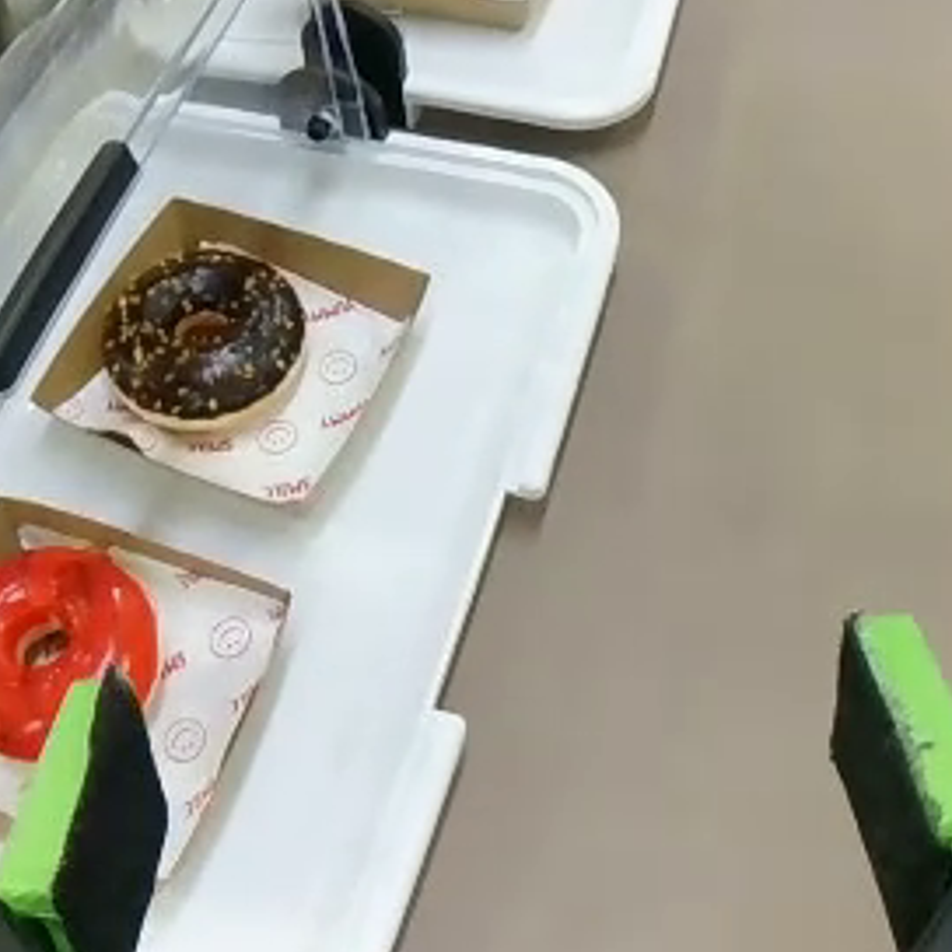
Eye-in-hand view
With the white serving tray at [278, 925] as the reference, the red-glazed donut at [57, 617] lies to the left in the picture.
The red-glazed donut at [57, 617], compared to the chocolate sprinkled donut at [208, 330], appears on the left side in the image.
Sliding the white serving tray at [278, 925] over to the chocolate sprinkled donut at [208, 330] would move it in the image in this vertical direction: up.
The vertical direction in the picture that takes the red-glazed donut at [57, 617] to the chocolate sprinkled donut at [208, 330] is up.
